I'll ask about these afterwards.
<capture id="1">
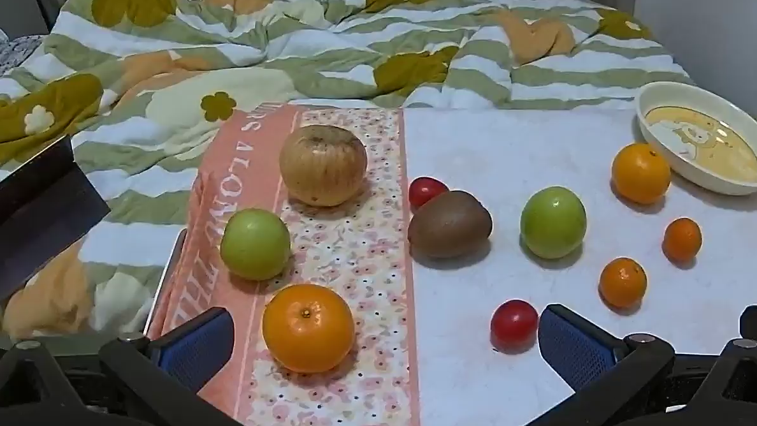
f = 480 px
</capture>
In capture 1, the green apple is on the right.
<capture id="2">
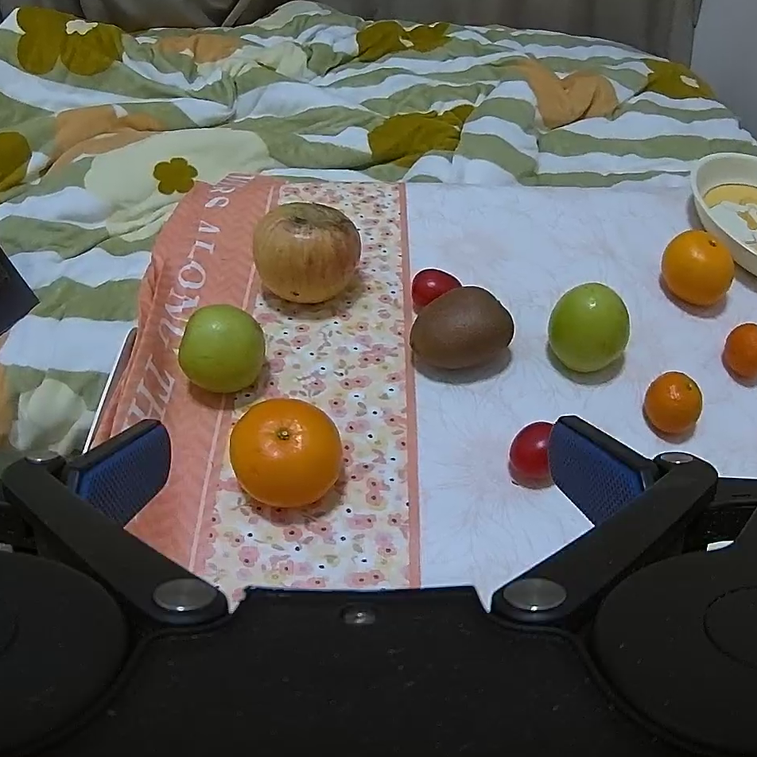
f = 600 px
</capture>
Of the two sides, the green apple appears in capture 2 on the left.
